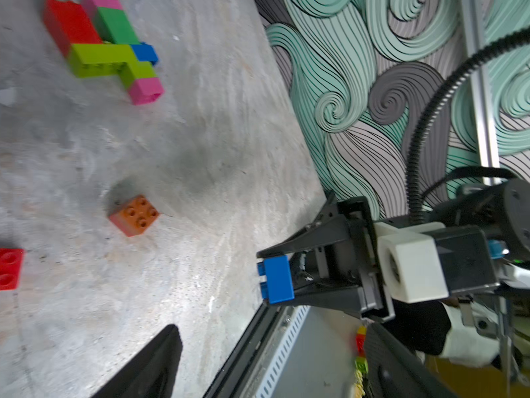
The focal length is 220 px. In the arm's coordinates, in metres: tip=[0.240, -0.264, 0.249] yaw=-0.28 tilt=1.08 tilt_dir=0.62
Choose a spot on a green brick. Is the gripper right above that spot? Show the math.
Green brick: at (92, 60)
Going straight down, the gripper lands at: (106, 297)
Gap right in the image ~ -0.064 m
Gap up in the image ~ 0.236 m
Image right, in the arm's axes = (cos(yaw), sin(yaw)) = (cos(-0.28), sin(-0.28)) = (0.961, -0.276)
Image up, in the arm's axes = (-sin(yaw), cos(yaw)) = (0.276, 0.961)
Move = gap right * image right + gap up * image up = -0.064 * (0.961, -0.276) + 0.236 * (0.276, 0.961) = (0.004, 0.244) m
Goal = tip + move = (0.240, -0.264) + (0.004, 0.244) = (0.244, -0.020) m
Distance to move = sqrt(0.004**2 + 0.244**2) = 0.244 m
Lined up (within 0.02 m)? 0.244 >= 0.02, so no
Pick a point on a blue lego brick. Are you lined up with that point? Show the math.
Blue lego brick: at (275, 264)
Going straight down, the gripper lands at: (106, 297)
Gap right in the image ~ 0.066 m
Gap up in the image ~ 0.028 m
Image right, in the arm's axes = (cos(yaw), sin(yaw)) = (cos(-0.28), sin(-0.28)) = (0.961, -0.276)
Image up, in the arm's axes = (-sin(yaw), cos(yaw)) = (0.276, 0.961)
Move = gap right * image right + gap up * image up = 0.066 * (0.961, -0.276) + 0.028 * (0.276, 0.961) = (0.071, 0.009) m
Goal = tip + move = (0.240, -0.264) + (0.071, 0.009) = (0.311, -0.255) m
Distance to move = sqrt(0.071**2 + 0.009**2) = 0.072 m
Lined up (within 0.02 m)? 0.072 >= 0.02, so no
